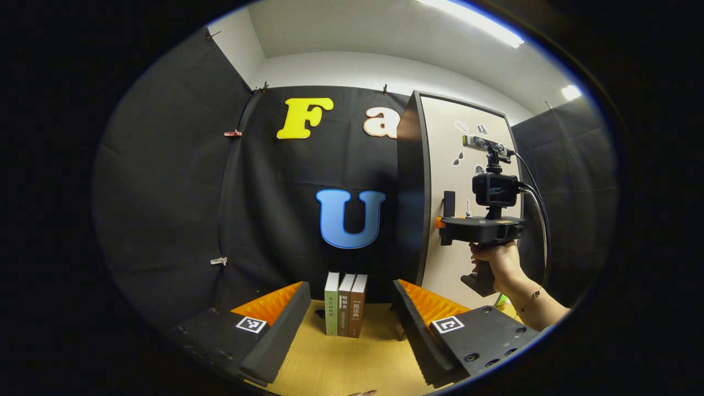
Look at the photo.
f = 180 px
**Question:** Which one is deeper in the image, the surface at 450,282 or the surface at 346,99? Format: JSON
**Answer:** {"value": "surface at 346,99"}

**Question:** What is the distance between the surface at 309,204 and the surface at 379,210, measured point to point? Report lengths in cm. Format: JSON
**Answer:** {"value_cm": 33.7}

**Question:** Can you tell how far the surface at 296,173 is from the camera? Report lengths in cm. Format: JSON
**Answer:** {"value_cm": 82.3}

**Question:** what is distance of the surface at 229,93 to the camera
Report lengths in cm. Format: JSON
**Answer:** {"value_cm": 63.0}

**Question:** How far off is the surface at 274,224 from whoever took this picture? Report lengths in cm. Format: JSON
**Answer:** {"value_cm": 77.2}

**Question:** Estimate how far from the lens the surface at 309,204 is. Report lengths in cm. Format: JSON
**Answer:** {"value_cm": 81.9}

